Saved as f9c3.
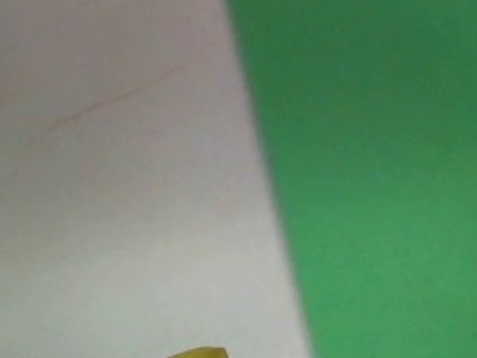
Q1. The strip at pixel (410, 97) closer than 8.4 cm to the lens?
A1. no

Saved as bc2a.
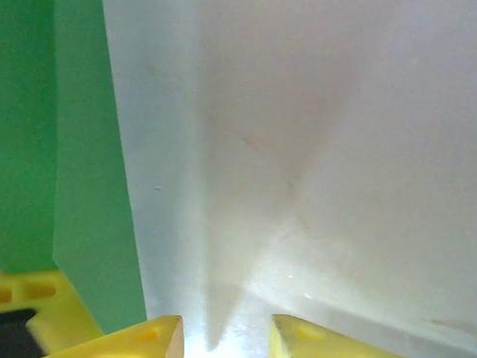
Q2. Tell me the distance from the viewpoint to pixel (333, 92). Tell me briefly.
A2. 8.6 cm or so.

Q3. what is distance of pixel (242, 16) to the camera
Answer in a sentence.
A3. The depth is 9.7 cm.

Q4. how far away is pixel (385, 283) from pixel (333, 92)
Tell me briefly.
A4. 4.7 cm

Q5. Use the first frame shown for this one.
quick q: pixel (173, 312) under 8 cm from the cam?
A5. no

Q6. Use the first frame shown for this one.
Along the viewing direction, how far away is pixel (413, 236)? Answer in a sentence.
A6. Pixel (413, 236) sits about 16.2 cm away.

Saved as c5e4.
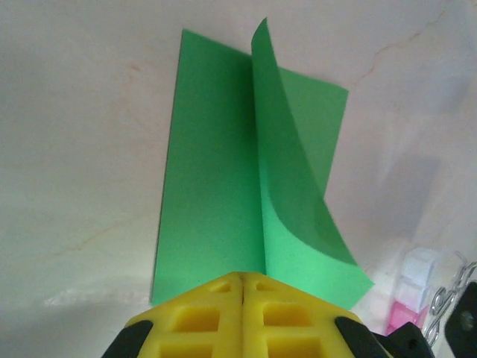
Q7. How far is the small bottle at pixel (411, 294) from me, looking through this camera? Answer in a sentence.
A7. I'd say 28.9 cm.

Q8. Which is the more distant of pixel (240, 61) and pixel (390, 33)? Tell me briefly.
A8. pixel (390, 33)

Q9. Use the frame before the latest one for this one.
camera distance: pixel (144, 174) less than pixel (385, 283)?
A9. no

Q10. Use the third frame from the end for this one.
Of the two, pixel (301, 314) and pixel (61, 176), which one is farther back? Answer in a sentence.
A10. That would be pixel (301, 314).

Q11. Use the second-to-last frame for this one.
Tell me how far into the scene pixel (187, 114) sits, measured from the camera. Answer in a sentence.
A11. I'd say 12.2 cm.

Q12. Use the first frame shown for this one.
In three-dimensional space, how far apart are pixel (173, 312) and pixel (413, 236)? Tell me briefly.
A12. Estimated: 6.0 cm.

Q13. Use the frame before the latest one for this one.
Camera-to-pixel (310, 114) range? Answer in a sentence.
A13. The camera is 9.2 cm from pixel (310, 114).

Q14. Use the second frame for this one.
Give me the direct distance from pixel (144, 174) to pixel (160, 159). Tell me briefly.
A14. Just about 1.5 cm.

